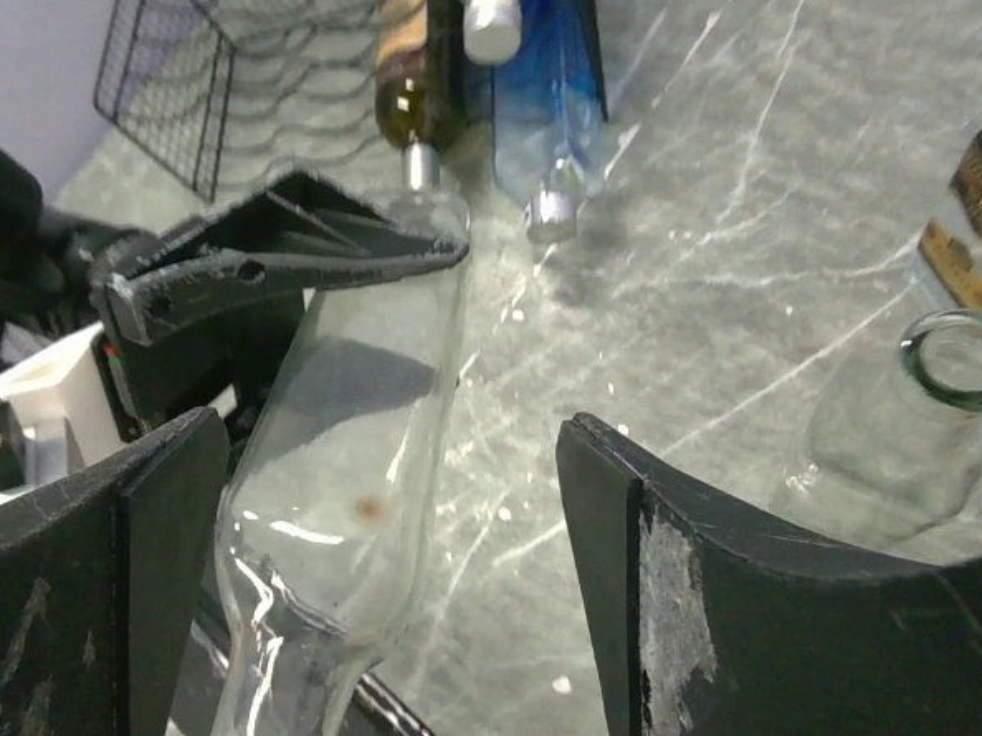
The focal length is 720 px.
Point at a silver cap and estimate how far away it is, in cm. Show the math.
Pixel: (491, 7)
Opposite edges: (465, 23), (521, 23)
Size in pixels = 521 - 465 = 56 px
Actual size ≈ 3.2 cm
Depth = focal length * actual size / size in pixels = 720 * 3.2 / 56 = 41.1 cm
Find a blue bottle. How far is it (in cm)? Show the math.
Pixel: (549, 116)
Opposite edges: (495, 97), (598, 93)
Size in pixels = sqrt((598 - 495)^2 + (97 - 93)^2) = 103 px
Actual size ≈ 7.6 cm
Depth = focal length * actual size / size in pixels = 720 * 7.6 / 103 = 53.1 cm
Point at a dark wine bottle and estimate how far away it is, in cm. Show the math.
Pixel: (419, 108)
Opposite edges: (376, 65), (463, 65)
Size in pixels = 463 - 376 = 87 px
Actual size ≈ 6.8 cm
Depth = focal length * actual size / size in pixels = 720 * 6.8 / 87 = 56.3 cm
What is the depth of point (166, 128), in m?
0.737
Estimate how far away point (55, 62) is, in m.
0.717
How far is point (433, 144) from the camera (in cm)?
54.3
